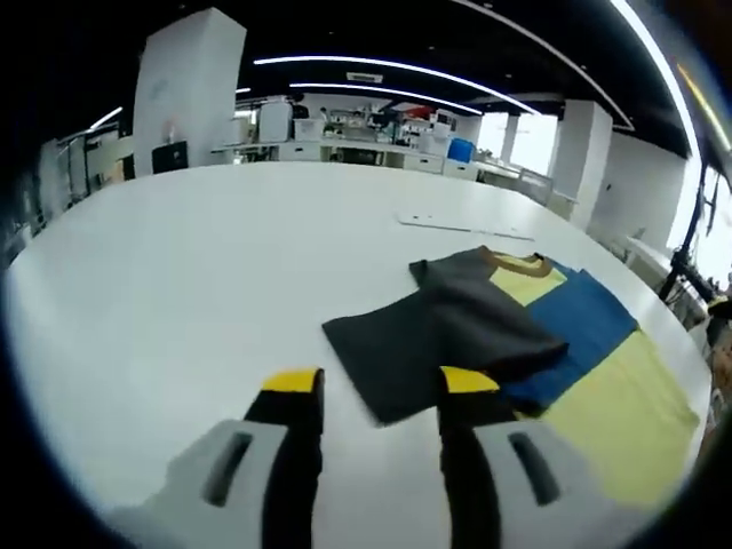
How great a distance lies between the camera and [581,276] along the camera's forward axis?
11.77 inches

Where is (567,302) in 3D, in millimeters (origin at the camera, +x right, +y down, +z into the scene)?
(244, 43, 235)

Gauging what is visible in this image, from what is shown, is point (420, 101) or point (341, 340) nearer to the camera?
point (341, 340)

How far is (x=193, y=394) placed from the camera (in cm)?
10.4

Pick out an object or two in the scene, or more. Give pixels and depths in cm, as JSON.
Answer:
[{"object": "shirt", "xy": [503, 337], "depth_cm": 16.9}]

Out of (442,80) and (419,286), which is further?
(442,80)

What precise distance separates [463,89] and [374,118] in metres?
2.71

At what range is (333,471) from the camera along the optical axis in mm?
89

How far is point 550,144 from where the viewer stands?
4.00 metres

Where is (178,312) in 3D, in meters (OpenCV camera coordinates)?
(-0.174, 0.039, 0.156)

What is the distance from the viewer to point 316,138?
79.16 inches

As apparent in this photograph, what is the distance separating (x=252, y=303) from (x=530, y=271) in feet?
1.11

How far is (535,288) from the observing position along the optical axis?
25.5cm

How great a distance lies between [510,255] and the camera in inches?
12.96

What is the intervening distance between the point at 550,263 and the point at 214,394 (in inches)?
17.71

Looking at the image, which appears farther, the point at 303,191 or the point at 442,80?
the point at 442,80

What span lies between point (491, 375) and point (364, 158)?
3.37 m

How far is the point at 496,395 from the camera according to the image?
0.252 feet
